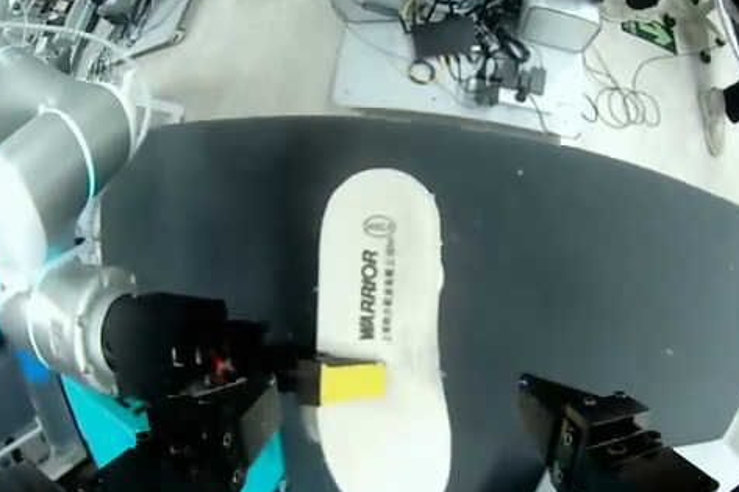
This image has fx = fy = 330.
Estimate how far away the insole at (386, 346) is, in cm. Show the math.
True size ≈ 7.0 cm
Endpoints: (317, 350), (437, 344)
Size in pixels = √((437 - 317)² + (350 - 344)²) = 120 px
Depth = focal length · true size / size in pixels = 330 · 7.0 / 120 = 19.2 cm
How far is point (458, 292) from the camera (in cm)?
34.0
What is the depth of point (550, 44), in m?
0.786
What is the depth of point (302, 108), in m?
1.065
